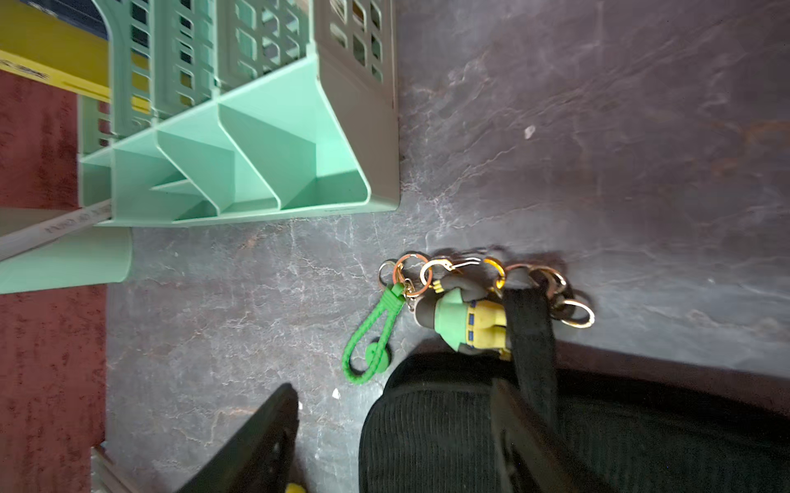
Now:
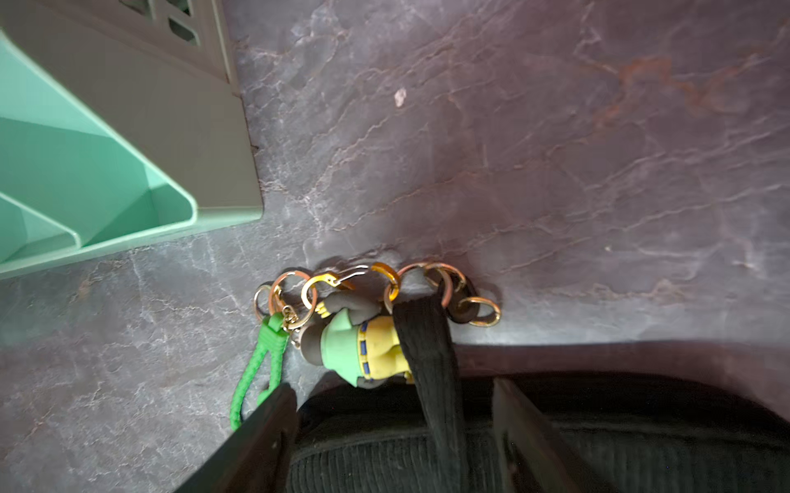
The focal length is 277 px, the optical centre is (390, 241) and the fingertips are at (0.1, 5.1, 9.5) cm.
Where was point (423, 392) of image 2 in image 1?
[520, 361]
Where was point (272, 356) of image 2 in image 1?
[387, 316]
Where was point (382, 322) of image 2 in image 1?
[487, 303]
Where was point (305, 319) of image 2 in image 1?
[420, 292]
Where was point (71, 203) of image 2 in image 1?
[280, 179]
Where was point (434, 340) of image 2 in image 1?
[538, 321]
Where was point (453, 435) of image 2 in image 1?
[548, 397]
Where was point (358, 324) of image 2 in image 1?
[468, 301]
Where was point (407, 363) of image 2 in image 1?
[506, 339]
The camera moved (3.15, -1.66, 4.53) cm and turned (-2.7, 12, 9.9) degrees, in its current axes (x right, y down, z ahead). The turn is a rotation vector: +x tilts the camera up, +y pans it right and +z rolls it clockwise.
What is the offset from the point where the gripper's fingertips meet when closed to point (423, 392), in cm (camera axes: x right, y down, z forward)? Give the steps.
In image 1: (520, 361)
Lens distortion: small
Corrected for the turn = (520, 361) rotated by (2.7, -12, -9.9) degrees = (469, 320)
Parallax in y = 320 - 392 = -72 px
Pixels from centre = 320 - 241 = 79 px
Depth = (focal length × move down - pixels from centre × move ahead) / parallax = (277 × (-1.66) - 79 × 4.53) / (-72) = (-459.82 - 357.87) / (-72) = -817.69 / (-72) = 11.4 cm
Right of the camera ≈ 1.4 cm
Down from the camera ≈ 5.8 cm
From the fingertips = (right, down, depth) - fingertips = (1.4, 5.8, 11.4) - (0.1, 5.1, 9.5) = (1.3, 0.7, 1.9) cm
Between the fingers? maybe
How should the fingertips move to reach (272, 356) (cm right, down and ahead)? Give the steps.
In image 1: (387, 316)
Lens distortion: small
Corrected for the turn = (387, 316) rotated by (2.7, -12, -9.9) degrees = (341, 308)
Parallax in x = 341 - 272 = 69 px
Pixels from centre = 341 - 390 = -49 px
Depth = (focal length × move right - pixels from centre × move ahead) / parallax = (277 × 3.15 - (-49) × 4.53) / 69 = (872.55 - (-221.97)) / 69 = 1094.52 / 69 = 15.9 cm
Right of the camera ≈ -6.8 cm
Down from the camera ≈ 6.2 cm
From the fingertips = (right, down, depth) - fingertips = (-6.8, 6.2, 15.9) - (0.1, 5.1, 9.5) = (-6.9, 1.1, 6.4) cm
Between the fingers? no
